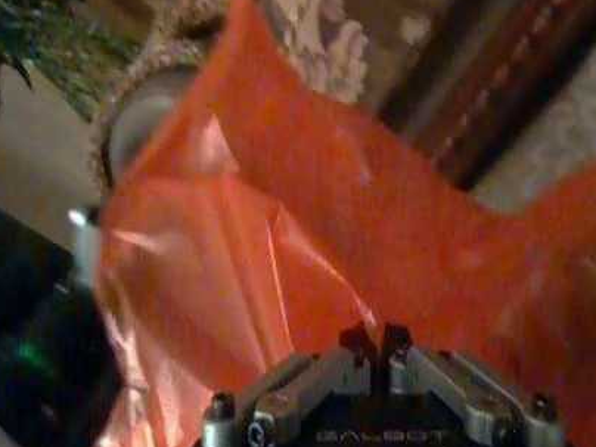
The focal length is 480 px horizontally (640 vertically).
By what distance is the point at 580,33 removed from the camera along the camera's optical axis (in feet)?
2.020

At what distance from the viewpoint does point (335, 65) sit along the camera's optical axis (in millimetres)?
634

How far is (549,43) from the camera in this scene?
630 millimetres

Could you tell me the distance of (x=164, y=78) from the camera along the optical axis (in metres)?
0.815

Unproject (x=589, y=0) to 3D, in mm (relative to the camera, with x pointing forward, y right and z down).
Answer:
(590, 388, -222)

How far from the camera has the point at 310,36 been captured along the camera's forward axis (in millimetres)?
630

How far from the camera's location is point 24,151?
2192 millimetres

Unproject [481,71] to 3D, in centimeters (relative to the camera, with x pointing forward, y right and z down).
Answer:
(68.1, 27.4, -17.0)

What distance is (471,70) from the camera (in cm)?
68.7

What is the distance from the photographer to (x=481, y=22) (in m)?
0.649

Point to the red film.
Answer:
[309, 233]
